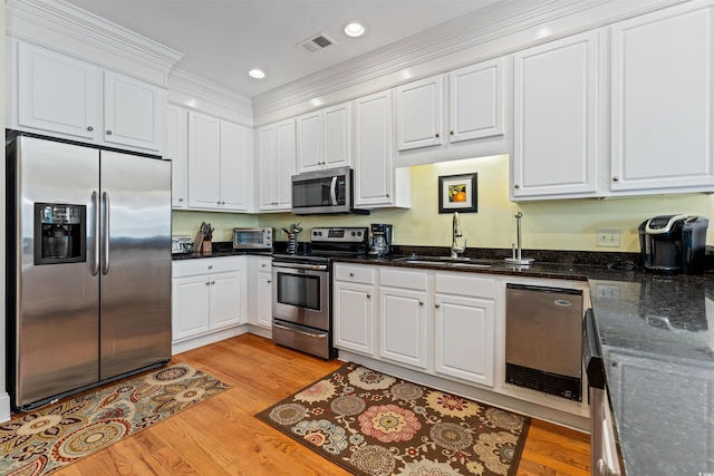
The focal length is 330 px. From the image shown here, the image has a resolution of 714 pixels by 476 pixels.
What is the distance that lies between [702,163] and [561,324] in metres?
1.15

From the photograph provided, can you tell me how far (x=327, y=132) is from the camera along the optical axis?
334 cm

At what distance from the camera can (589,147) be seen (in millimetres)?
2070

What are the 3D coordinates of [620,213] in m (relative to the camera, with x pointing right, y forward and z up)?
(1.79, 2.22, 0.17)

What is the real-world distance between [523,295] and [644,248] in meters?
0.75

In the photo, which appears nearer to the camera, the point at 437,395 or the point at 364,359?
the point at 437,395

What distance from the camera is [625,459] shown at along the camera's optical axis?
1.26 feet

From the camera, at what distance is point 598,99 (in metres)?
2.04

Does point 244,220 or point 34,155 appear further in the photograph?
point 244,220

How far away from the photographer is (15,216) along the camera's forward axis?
2111 millimetres

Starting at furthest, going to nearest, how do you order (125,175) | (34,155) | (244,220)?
(244,220) > (125,175) > (34,155)

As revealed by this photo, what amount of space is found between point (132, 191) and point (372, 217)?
2126 mm

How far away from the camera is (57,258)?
2260mm

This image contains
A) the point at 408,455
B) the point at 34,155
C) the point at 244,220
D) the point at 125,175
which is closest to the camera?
the point at 408,455

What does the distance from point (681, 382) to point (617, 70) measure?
2161mm

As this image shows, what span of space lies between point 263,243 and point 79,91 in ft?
6.92

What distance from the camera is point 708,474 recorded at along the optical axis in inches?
13.6

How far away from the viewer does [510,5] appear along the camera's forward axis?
2.28m

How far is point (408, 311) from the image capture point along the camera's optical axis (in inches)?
98.7

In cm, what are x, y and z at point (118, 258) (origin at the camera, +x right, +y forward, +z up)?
(-183, 253, -15)

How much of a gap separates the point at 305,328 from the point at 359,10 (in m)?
2.68

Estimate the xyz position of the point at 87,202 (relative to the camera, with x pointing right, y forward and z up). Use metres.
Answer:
(-1.94, 2.36, 0.26)
